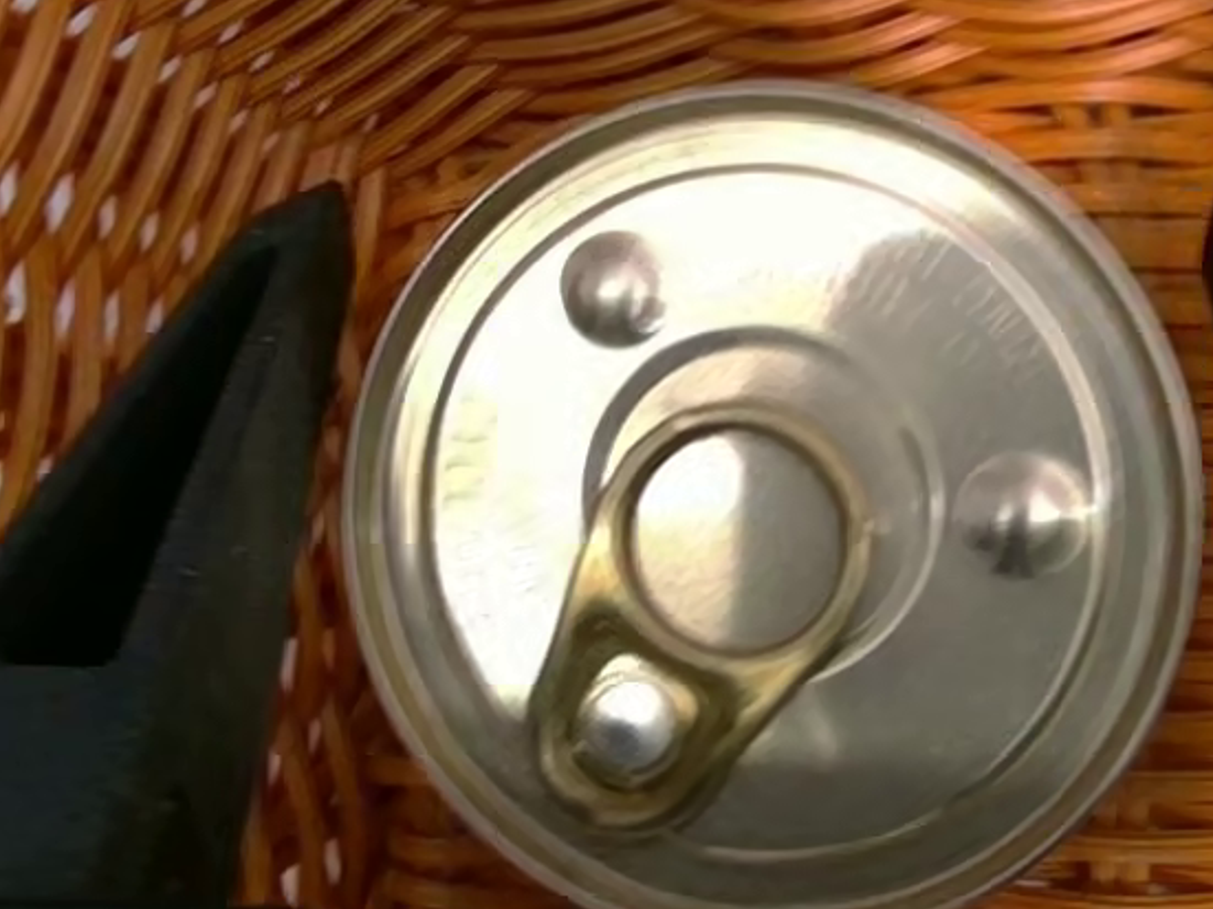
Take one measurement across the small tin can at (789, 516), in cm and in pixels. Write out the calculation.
Real size ≈ 6.8 cm
Edges: (344, 516), (1200, 516)
Size in the image = 1200 - 344 = 856 px
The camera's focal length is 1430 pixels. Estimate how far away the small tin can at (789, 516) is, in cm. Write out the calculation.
Depth = focal length × real size / size in the image = 1430 × 6.8 / 856 = 11.4 cm
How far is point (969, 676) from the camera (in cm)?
11.0
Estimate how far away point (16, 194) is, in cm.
12.3
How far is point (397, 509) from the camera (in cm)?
11.7
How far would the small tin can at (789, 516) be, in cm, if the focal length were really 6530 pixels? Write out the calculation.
Depth = focal length × real size / size in the image = 6530 × 6.8 / 856 = 51.9 cm
